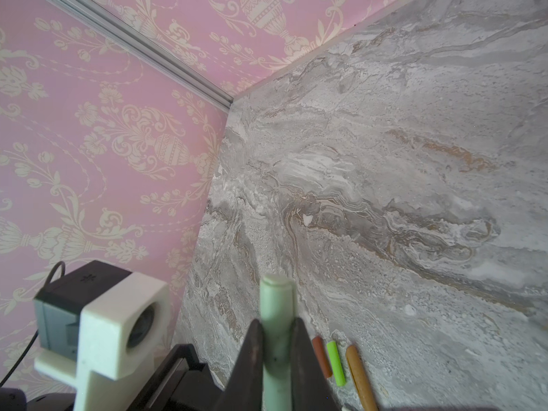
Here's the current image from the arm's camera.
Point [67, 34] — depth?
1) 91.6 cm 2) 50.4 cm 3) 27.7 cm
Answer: 2) 50.4 cm
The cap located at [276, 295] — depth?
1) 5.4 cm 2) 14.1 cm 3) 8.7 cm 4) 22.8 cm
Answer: 3) 8.7 cm
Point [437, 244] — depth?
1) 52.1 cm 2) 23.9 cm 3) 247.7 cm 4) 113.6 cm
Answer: 2) 23.9 cm
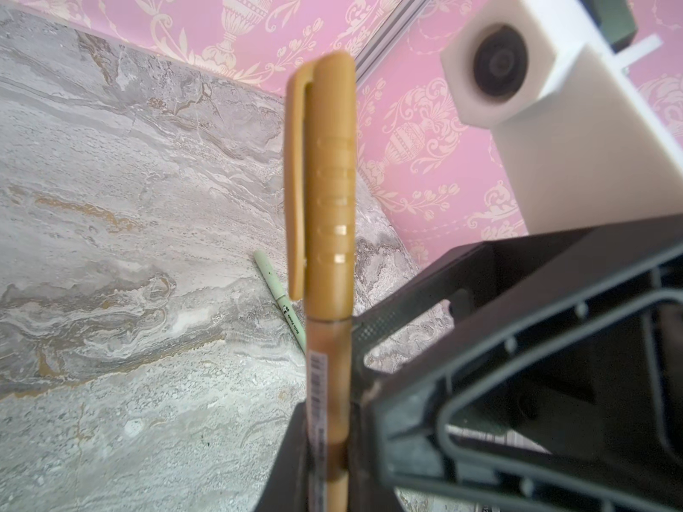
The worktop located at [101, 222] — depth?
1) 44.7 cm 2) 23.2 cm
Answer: 2) 23.2 cm
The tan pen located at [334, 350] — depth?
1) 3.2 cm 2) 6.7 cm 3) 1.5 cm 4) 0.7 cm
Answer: 2) 6.7 cm
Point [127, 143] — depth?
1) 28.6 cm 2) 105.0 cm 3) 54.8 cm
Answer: 1) 28.6 cm
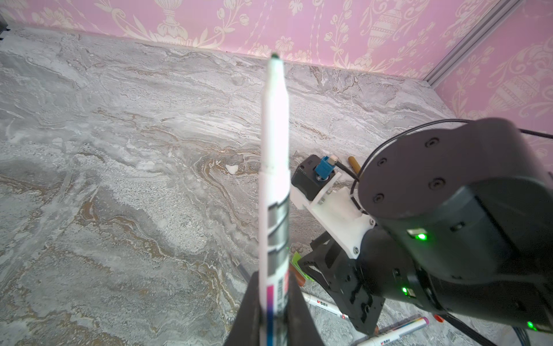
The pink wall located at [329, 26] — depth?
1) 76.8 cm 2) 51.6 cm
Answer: 2) 51.6 cm
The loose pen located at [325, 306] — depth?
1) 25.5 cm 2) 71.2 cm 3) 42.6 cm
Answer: 1) 25.5 cm
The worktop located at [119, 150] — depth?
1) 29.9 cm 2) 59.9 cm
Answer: 1) 29.9 cm
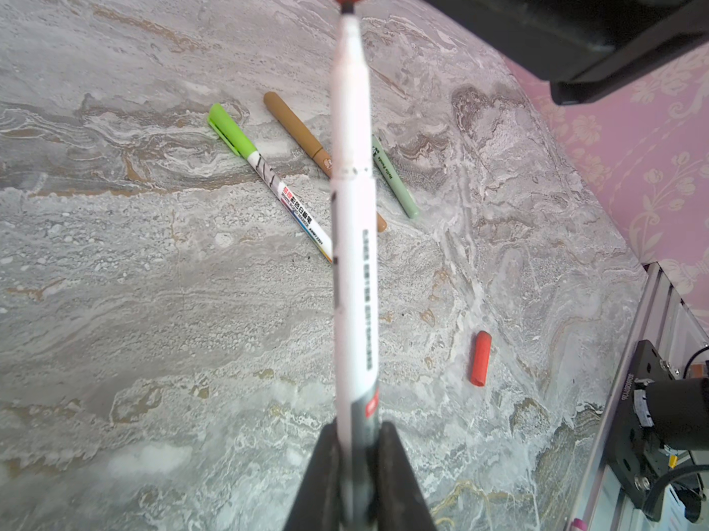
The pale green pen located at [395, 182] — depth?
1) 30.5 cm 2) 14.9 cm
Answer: 1) 30.5 cm
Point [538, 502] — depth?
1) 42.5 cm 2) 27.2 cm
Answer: 2) 27.2 cm
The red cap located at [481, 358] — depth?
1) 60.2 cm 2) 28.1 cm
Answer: 2) 28.1 cm
